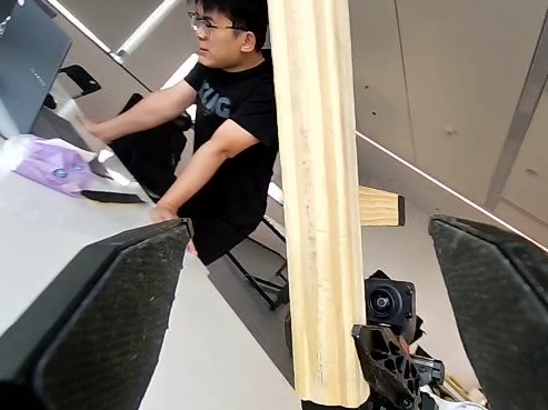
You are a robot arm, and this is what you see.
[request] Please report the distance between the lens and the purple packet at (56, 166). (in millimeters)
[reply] 628 mm.
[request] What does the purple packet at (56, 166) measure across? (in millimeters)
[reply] 77 mm.
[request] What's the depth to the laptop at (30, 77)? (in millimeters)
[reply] 749 mm.
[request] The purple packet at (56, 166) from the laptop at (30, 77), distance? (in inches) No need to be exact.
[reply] 11 in.
